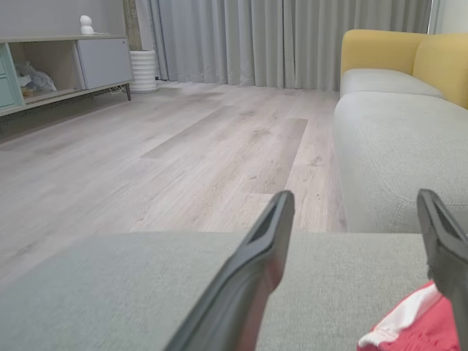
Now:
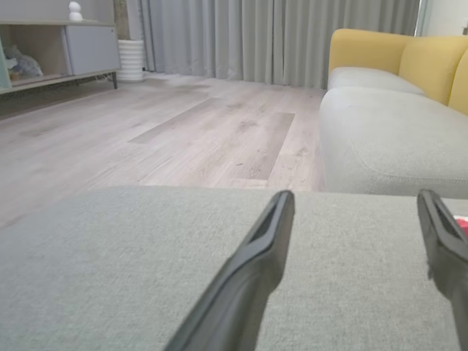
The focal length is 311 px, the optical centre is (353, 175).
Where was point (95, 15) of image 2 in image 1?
[106, 27]
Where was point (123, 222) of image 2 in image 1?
[114, 298]
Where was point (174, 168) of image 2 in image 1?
[186, 184]
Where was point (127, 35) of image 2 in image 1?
[139, 45]
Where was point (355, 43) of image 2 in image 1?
[366, 43]
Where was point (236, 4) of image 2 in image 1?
[245, 9]
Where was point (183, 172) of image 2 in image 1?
[196, 188]
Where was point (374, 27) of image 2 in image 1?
[386, 26]
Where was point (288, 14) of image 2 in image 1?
[297, 16]
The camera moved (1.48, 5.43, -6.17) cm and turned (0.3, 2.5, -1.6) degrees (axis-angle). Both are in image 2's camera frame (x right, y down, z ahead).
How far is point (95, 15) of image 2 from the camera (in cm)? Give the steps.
Same point in image 1: (106, 27)
Lens distortion: too large to triangulate
Estimated depth ~ 243.1 cm
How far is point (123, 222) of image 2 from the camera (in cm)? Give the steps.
Same point in image 1: (114, 298)
Lens distortion: too large to triangulate
Estimated depth ~ 31.6 cm
